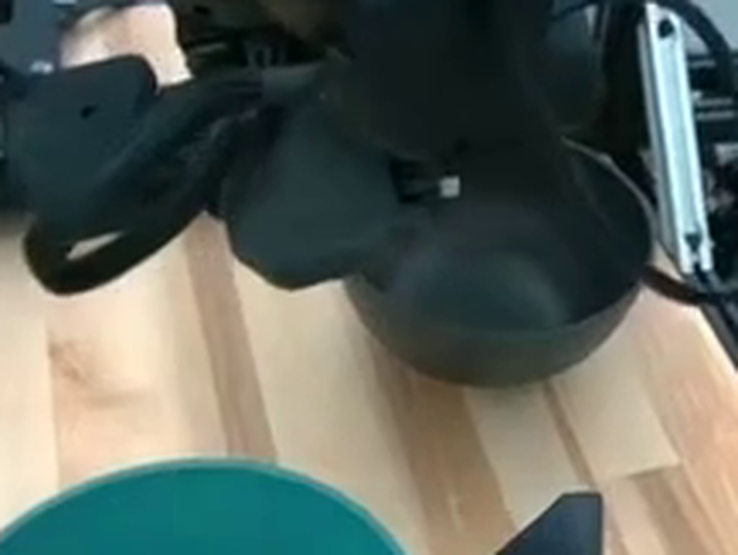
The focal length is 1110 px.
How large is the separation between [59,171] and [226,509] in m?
0.126

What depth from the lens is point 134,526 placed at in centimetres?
39.5

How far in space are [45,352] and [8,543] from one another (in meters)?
0.181

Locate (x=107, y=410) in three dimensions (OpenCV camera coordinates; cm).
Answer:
(-11.1, 6.0, 51.7)

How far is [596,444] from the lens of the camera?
507 millimetres

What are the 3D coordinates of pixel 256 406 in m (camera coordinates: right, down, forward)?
(-0.048, 0.059, 0.520)

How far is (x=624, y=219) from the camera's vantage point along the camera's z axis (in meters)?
0.525

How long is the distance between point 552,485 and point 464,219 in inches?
5.88

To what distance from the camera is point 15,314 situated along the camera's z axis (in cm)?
55.8

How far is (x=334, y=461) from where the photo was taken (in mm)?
498

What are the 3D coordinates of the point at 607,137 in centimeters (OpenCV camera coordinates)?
(14.7, -8.6, 67.0)

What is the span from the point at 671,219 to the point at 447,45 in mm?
380

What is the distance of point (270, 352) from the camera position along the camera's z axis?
54.5 centimetres

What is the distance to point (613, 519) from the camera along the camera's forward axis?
1.563ft

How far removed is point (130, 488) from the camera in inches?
15.46

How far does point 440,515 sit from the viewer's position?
0.476 metres
